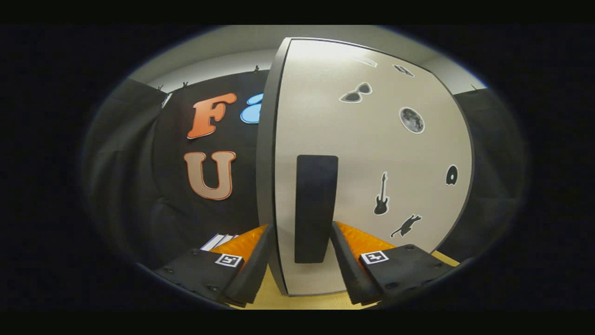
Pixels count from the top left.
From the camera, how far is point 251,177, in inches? About 27.8 inches
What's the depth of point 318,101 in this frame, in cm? About 14.7 centimetres
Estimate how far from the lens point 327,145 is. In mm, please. About 152 millimetres
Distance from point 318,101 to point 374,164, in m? About 0.099 metres
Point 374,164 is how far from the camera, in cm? About 15.5 centimetres
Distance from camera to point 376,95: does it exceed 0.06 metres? Yes
